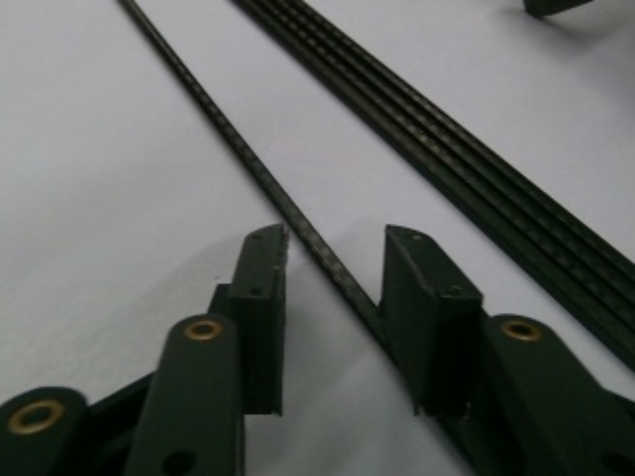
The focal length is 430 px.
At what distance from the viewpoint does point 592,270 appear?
12.2 cm

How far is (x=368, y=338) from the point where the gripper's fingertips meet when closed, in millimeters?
20

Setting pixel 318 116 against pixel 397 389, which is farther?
pixel 318 116

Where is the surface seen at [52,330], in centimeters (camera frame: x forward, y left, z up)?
(10.2, 6.5, -2.3)

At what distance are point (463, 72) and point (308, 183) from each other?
0.07m

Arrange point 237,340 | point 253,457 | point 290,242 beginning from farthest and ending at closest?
1. point 290,242
2. point 253,457
3. point 237,340

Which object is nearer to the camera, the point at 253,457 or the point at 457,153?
the point at 253,457

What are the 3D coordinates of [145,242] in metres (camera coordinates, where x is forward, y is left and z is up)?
(0.114, 0.046, -0.001)

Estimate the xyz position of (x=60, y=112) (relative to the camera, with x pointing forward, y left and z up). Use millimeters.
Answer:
(129, 79, 39)

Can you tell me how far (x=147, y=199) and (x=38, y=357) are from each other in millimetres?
48

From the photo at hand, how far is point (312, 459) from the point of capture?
9.7cm

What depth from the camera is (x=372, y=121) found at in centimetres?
13.7

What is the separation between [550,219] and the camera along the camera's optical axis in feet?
0.42

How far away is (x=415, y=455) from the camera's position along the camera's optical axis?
100 millimetres

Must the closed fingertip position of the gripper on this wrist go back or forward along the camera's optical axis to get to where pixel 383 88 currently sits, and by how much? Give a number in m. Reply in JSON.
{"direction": "forward", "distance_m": 0.028}

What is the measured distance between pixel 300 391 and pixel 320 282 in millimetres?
28

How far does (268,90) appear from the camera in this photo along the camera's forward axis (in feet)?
0.46

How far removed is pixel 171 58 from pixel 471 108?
0.335 feet

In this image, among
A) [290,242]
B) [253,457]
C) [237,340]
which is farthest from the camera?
[290,242]

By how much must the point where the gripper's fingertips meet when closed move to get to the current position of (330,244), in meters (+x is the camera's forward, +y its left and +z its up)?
(0.006, 0.001, 0.006)

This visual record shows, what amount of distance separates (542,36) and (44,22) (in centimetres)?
18.1

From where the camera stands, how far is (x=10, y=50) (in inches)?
5.38

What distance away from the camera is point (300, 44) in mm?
147

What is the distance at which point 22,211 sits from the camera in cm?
11.4

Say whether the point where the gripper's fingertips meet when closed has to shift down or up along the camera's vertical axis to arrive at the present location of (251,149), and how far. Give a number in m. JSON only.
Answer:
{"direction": "up", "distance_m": 0.034}

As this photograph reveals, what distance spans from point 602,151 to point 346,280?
0.10 m

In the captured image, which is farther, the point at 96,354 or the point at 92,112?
the point at 92,112
